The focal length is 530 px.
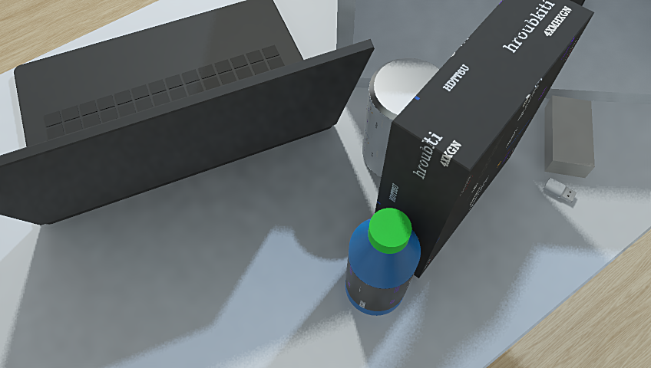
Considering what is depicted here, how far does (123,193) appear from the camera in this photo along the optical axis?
0.518m

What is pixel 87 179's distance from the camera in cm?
43.0

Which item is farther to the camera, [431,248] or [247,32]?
[247,32]

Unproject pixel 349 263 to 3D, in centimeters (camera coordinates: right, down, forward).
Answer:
(1.9, 6.3, 42.1)

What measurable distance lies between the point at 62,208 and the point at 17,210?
0.163ft

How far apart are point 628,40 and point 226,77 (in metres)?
0.465

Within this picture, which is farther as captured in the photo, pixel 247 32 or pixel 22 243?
pixel 247 32

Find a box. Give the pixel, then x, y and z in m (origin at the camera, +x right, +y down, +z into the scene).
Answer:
[474, 116], at (0.095, -0.043, 0.339)

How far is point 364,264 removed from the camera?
1.304 feet

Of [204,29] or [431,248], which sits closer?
[431,248]

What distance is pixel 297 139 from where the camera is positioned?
1.865ft

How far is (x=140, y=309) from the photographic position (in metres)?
0.484

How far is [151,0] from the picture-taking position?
1.588 metres

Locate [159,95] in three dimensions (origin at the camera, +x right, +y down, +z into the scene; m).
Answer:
(-0.182, -0.097, 0.584)

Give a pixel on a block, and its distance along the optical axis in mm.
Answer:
[569, 136], 546 mm

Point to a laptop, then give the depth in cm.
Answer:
(171, 127), 38.7 cm

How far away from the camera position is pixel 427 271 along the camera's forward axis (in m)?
0.502

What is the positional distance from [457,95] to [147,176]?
0.961ft

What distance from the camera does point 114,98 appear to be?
1.915ft

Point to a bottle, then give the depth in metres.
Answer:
(381, 262), 0.389 metres

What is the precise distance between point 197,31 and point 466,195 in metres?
0.396
